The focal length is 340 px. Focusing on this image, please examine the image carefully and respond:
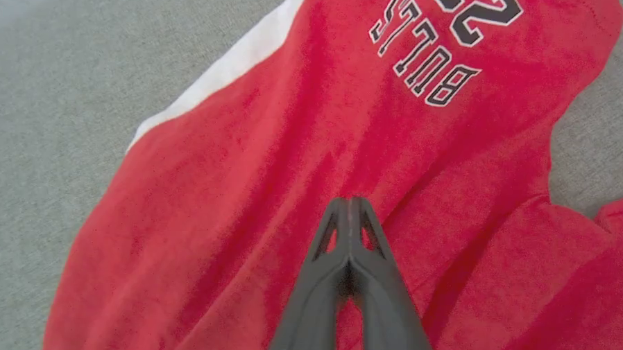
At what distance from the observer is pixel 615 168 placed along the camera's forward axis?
133mm

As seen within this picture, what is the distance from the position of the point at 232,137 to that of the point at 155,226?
4.8cm

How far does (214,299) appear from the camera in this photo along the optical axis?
0.141 m

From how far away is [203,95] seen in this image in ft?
0.591

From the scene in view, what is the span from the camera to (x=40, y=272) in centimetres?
18.7

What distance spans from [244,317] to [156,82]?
14.3 cm

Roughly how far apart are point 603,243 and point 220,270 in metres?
0.151

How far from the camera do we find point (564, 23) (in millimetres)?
130

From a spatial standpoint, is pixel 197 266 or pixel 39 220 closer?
pixel 197 266

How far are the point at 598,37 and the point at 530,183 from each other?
7.2 centimetres

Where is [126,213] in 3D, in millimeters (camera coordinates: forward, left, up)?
(152, 75, -16)

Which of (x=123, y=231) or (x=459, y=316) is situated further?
(x=123, y=231)

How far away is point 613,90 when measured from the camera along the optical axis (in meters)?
0.139

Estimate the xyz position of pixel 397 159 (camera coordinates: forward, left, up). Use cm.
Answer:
(13.8, -3.5, 0.6)

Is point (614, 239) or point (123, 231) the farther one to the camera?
point (123, 231)

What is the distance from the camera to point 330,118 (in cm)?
15.0

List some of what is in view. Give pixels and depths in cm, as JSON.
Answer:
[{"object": "garment", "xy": [232, 194], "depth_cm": 14.7}]

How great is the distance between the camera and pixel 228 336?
0.128 meters
